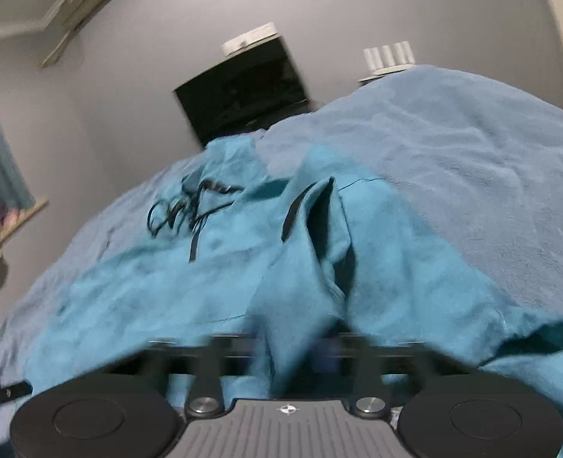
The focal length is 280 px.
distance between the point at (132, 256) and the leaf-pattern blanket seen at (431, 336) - Not visible.
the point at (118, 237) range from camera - 656 millimeters.
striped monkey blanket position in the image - Not in the image.
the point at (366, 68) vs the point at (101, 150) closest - The point at (366, 68).
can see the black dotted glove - NO.
